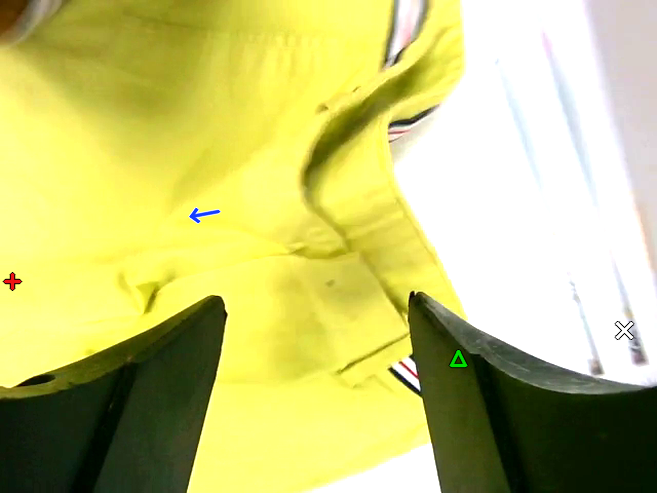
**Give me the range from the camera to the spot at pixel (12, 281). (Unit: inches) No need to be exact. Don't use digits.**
Twelve inches.

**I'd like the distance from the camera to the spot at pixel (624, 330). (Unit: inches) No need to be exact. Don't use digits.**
Eleven inches.

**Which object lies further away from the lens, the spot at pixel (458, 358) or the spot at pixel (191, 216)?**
The spot at pixel (191, 216).

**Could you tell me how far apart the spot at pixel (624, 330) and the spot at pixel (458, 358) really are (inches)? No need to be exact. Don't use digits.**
Ten inches.

